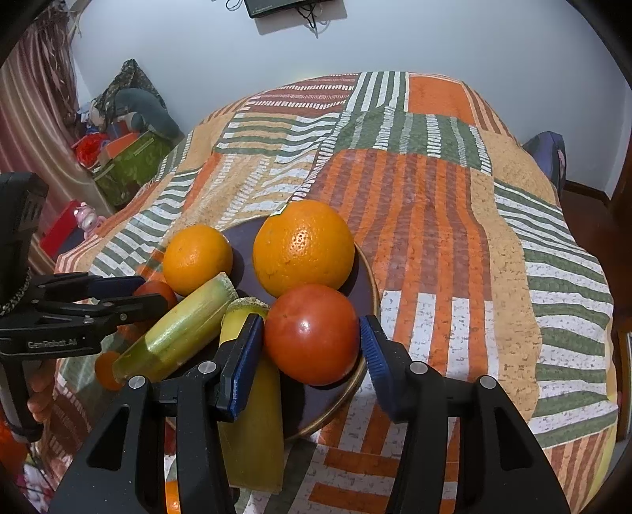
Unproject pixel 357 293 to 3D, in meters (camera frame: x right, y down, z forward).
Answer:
(0.030, 0.019, 0.148)

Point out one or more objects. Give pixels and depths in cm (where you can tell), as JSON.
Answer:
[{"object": "red tomato", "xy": [312, 334], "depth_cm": 9.8}, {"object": "plush toy", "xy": [87, 217]}, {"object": "dark plate", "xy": [364, 277], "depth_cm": 15.0}]

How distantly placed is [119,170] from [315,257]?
1.459m

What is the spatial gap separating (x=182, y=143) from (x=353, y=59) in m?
0.870

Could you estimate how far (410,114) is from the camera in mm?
288

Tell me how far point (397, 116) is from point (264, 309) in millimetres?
315

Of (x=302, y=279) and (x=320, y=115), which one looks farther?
(x=320, y=115)

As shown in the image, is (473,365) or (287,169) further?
(287,169)

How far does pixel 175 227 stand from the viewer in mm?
262

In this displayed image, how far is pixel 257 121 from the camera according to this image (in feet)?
1.157

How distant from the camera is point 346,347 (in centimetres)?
10.0

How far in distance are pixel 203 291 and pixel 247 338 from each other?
0.077 m

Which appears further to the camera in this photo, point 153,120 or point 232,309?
point 153,120

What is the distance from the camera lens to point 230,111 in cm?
38.7

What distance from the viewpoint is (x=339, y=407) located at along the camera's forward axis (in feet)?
0.351

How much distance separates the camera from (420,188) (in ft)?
0.725

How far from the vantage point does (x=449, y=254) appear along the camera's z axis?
0.513 ft

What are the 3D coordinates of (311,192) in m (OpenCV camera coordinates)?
(0.003, -0.071, 0.244)
